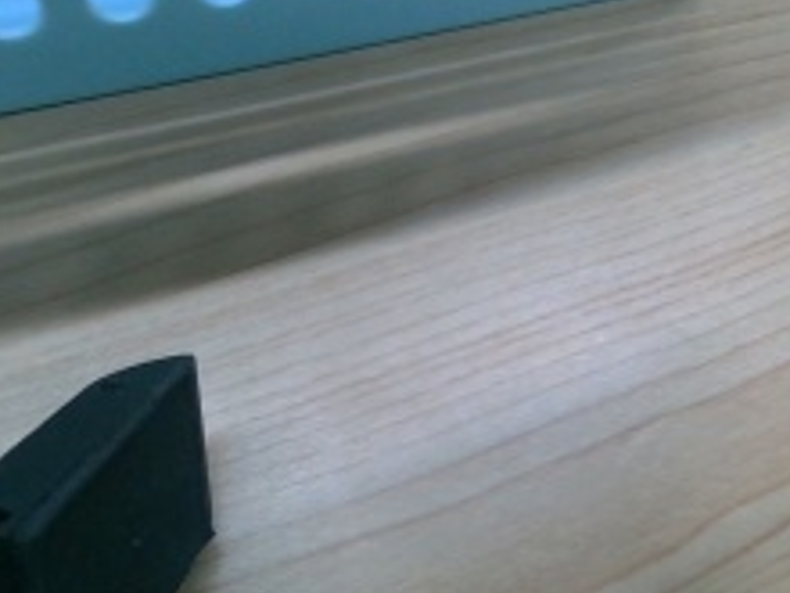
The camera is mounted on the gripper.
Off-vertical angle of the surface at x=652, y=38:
90°
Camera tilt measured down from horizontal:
62°
